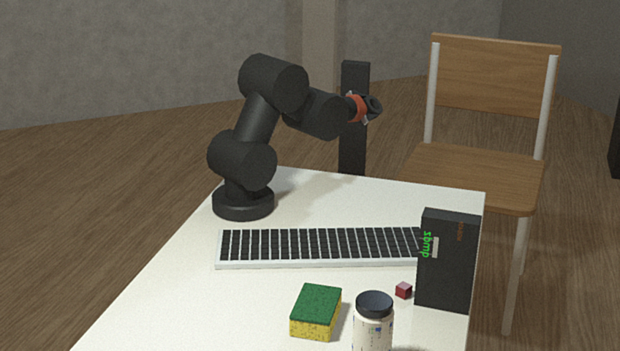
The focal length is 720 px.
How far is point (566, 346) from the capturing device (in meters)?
2.26

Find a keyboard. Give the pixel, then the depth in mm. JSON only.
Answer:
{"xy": [316, 247], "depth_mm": 1382}

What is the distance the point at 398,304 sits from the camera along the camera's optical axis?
124.5 cm

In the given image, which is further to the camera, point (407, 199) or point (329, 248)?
point (407, 199)

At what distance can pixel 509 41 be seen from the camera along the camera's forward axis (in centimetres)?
232.2

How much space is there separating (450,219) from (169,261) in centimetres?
54.1

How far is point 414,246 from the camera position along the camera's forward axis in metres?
1.39

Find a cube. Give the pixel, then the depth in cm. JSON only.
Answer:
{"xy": [403, 290], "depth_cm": 124.9}

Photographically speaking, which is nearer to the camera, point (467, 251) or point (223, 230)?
point (467, 251)

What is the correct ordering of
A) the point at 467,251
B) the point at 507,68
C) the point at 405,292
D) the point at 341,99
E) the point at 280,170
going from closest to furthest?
the point at 467,251, the point at 405,292, the point at 341,99, the point at 280,170, the point at 507,68

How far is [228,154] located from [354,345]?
54.1 centimetres

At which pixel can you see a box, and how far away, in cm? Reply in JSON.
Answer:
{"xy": [447, 259], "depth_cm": 118.6}

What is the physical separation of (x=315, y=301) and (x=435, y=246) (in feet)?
0.71

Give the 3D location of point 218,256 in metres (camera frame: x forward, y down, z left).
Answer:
(1.353, 0.152, 0.173)

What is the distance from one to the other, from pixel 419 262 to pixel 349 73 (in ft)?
4.98

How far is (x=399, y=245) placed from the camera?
1391 mm

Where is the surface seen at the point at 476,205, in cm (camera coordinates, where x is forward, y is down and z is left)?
(158.0, 6.7, -36.6)

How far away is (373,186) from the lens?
1659mm

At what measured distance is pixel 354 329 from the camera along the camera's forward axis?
42.13 inches

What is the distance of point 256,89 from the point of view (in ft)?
4.81
